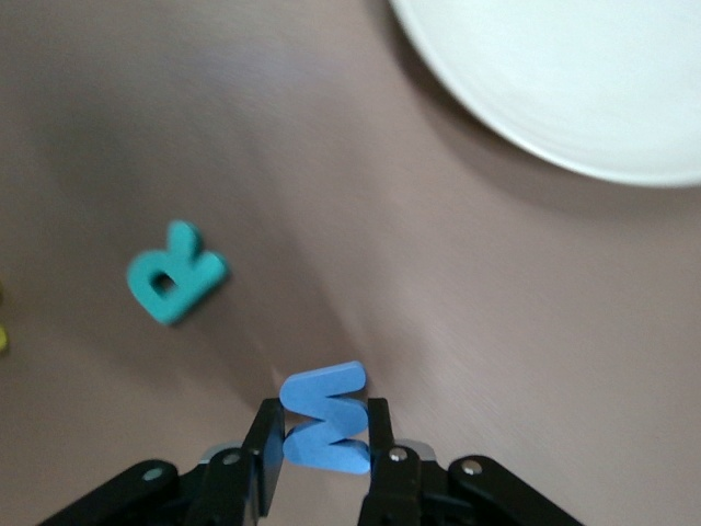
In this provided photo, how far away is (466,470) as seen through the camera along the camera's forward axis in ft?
0.35

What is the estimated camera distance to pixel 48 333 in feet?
0.55

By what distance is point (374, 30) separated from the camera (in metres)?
0.17

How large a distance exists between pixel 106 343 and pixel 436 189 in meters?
0.14

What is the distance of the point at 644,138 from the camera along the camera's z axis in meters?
0.16

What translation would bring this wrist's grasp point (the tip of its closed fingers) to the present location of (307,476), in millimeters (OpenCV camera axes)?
(-8, 27, 9)

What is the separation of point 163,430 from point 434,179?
0.487 ft

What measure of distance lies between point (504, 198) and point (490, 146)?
0.02 m

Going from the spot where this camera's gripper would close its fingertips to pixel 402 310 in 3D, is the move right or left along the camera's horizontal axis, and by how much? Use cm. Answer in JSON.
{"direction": "right", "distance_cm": 3.1}

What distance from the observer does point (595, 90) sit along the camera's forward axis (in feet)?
0.55

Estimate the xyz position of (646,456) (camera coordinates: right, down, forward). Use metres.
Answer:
(0.124, 0.081, 0.177)

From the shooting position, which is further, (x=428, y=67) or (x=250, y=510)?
(x=428, y=67)

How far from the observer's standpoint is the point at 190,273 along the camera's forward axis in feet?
0.53

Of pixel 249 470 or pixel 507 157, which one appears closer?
pixel 249 470

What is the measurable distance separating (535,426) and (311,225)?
124 millimetres

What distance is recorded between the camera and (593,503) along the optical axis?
0.18 metres

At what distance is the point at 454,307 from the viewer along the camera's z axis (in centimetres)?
17.2

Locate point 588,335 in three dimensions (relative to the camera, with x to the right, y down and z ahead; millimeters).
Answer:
(98, 29, 174)

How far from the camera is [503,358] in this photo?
174 millimetres

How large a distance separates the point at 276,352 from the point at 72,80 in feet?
0.44

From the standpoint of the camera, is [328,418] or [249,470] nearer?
[249,470]

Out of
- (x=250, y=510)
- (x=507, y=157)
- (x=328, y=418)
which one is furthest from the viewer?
(x=507, y=157)

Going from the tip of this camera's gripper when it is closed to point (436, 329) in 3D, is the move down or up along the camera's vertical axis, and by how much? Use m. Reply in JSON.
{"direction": "up", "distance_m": 0.034}

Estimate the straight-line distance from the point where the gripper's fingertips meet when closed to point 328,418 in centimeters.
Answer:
1.4

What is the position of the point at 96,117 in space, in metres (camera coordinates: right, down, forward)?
(-0.100, -0.058, 0.164)

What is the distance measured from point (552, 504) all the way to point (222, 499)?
0.07 metres

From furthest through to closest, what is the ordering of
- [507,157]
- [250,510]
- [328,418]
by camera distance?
[507,157] → [328,418] → [250,510]
